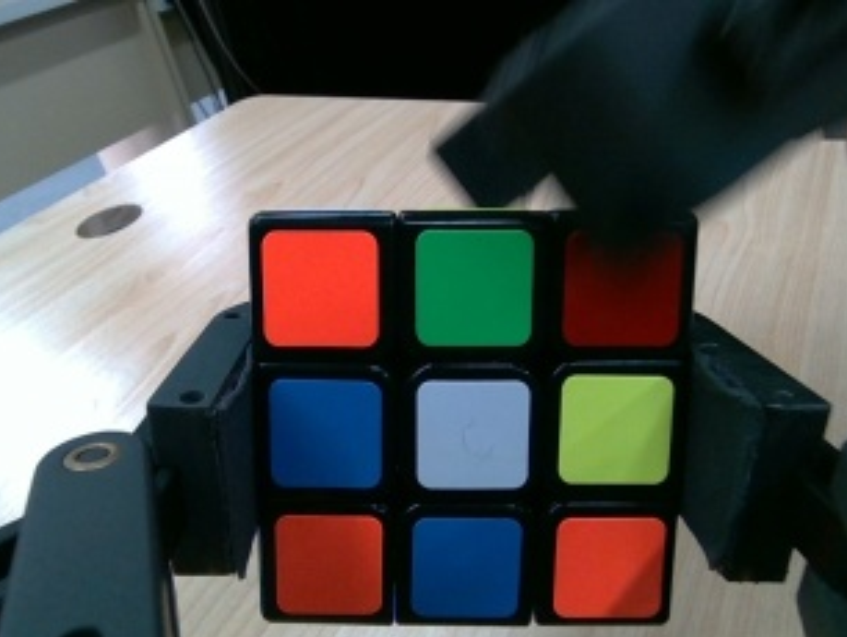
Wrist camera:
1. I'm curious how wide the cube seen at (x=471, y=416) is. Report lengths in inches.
2.3
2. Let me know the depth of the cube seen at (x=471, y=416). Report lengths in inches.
3.2
